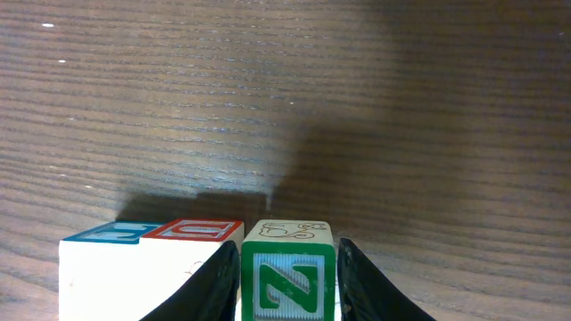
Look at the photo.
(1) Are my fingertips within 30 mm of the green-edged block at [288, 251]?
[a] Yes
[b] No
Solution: a
